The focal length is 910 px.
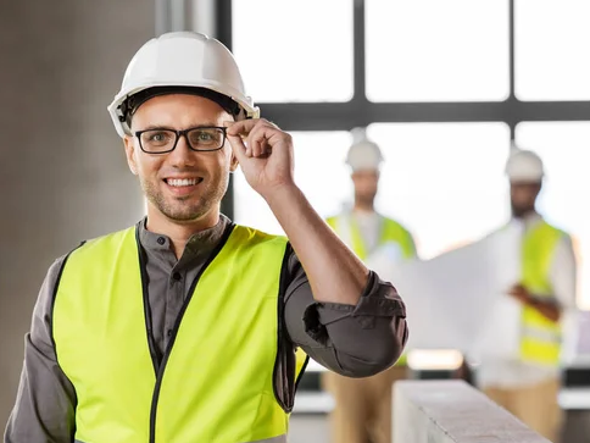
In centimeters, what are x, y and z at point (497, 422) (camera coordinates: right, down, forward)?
(42, 42, 188)

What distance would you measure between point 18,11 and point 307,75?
63.0 inches

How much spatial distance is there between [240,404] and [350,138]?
3736mm

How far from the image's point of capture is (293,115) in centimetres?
499

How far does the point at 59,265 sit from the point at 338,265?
513 millimetres

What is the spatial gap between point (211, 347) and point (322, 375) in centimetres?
371

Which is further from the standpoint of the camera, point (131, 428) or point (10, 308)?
point (10, 308)

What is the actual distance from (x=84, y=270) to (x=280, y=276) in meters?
0.33

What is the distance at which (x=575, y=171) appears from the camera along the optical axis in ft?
16.5

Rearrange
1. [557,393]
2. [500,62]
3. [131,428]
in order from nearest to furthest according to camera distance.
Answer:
[131,428] → [557,393] → [500,62]

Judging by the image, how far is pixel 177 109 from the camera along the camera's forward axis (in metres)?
1.47

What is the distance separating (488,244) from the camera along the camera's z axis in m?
4.11

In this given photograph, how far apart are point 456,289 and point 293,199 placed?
2906 millimetres

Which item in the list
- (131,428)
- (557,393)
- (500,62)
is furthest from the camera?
(500,62)

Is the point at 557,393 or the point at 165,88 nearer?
the point at 165,88

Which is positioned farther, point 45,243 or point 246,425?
point 45,243

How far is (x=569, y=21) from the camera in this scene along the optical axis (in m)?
5.03

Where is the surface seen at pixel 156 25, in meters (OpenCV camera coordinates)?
(-0.65, -0.92, 4.24)

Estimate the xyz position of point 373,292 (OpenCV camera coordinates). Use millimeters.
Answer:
(114, 102, 1312)

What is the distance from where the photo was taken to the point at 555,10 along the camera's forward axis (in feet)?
16.4

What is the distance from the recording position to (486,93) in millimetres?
5021

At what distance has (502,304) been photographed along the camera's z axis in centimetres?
406

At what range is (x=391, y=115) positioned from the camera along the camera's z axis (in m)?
5.00
